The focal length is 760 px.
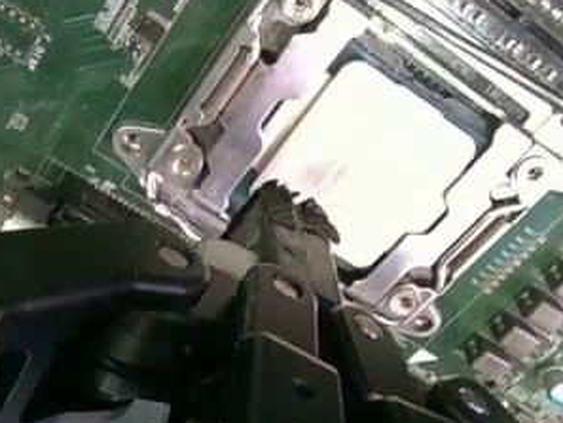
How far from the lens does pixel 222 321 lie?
0.111 m

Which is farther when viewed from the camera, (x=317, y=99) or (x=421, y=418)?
(x=317, y=99)

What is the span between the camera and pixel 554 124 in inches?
7.17

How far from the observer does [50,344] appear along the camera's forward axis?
9.1 centimetres

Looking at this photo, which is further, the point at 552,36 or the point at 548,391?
the point at 548,391

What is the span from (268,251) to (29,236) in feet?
0.163

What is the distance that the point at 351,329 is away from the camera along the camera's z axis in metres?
0.124

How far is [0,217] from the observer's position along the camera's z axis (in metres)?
0.190

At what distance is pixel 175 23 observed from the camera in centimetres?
17.0

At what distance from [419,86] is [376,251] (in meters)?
0.042

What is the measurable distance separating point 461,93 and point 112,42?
3.13 inches

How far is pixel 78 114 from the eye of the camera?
180mm

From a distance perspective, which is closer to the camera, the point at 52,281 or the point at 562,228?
the point at 52,281

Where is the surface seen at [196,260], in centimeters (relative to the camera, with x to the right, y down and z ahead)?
(-1.3, 0.8, 11.4)

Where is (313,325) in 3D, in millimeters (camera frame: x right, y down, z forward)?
(5, 17, 114)

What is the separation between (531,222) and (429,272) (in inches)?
1.11

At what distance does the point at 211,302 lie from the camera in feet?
0.373
